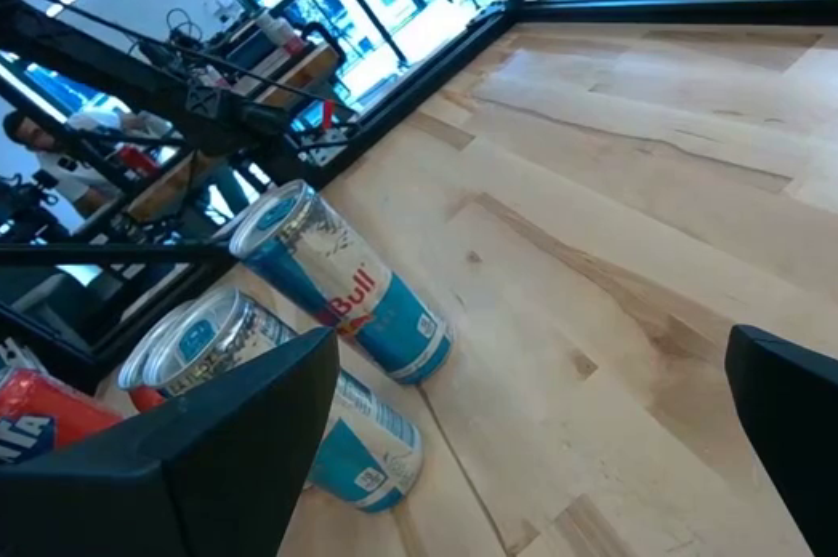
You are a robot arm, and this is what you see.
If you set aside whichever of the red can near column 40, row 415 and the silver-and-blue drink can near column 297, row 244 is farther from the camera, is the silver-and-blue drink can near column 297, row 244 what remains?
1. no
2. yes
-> 2
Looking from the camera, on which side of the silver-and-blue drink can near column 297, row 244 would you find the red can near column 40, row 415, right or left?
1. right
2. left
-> 2
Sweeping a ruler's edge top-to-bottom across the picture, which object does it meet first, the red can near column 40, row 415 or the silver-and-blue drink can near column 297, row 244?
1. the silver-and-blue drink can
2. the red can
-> 1
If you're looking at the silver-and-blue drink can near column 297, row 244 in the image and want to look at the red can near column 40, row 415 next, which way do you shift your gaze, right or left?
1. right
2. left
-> 2
